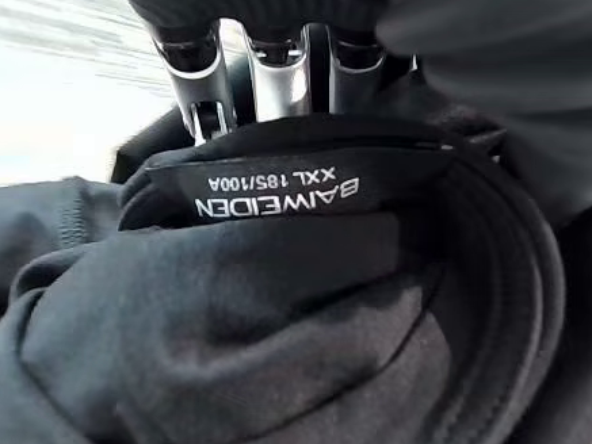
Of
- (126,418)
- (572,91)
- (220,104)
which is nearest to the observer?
(572,91)

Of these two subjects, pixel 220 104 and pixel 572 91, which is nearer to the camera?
pixel 572 91

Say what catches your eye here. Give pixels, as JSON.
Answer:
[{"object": "black cloth", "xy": [306, 347]}]

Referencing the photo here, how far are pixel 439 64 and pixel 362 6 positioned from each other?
1.6 centimetres

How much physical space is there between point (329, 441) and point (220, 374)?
22 millimetres

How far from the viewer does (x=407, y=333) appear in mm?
77

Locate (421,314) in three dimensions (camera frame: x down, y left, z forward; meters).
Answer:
(0.018, -0.024, 0.079)

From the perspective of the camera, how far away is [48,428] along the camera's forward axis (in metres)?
0.085

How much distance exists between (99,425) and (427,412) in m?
0.060

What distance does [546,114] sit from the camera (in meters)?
0.064

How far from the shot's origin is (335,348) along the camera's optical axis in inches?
2.85

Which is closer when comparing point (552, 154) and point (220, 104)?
point (552, 154)

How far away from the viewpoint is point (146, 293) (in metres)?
0.085

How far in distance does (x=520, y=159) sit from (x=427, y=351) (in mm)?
40

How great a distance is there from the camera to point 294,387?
0.239ft

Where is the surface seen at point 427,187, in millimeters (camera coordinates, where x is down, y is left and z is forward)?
(-7, -27, 85)

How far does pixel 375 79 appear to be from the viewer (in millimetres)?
106

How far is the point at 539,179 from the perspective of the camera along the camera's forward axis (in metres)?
0.077
